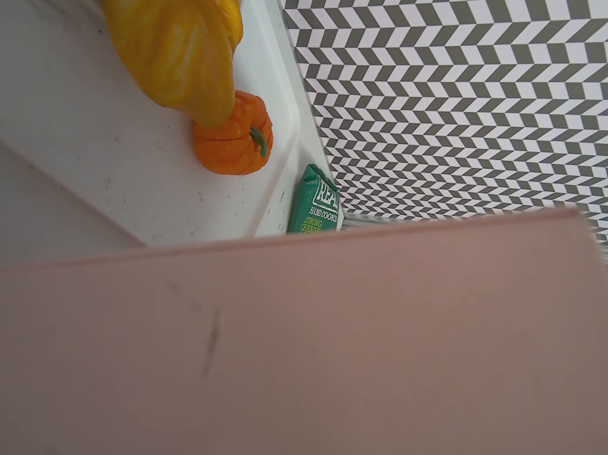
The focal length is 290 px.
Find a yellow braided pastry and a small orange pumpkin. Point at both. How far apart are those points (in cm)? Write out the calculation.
Yellow braided pastry: pixel (175, 31), depth ~ 16.3 cm
Small orange pumpkin: pixel (236, 139), depth ~ 25.9 cm
Offset in the image plane ~ 3.5 cm
Depth offset = 25.9 - 16.3 = 9.6 cm
Distance = sqrt(offset in the image plane**2 + depth offset**2) = sqrt(3.5**2 + 9.6**2) = 10.2 cm
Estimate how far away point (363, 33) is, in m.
0.381
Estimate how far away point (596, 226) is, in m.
0.590
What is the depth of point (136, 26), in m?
0.156
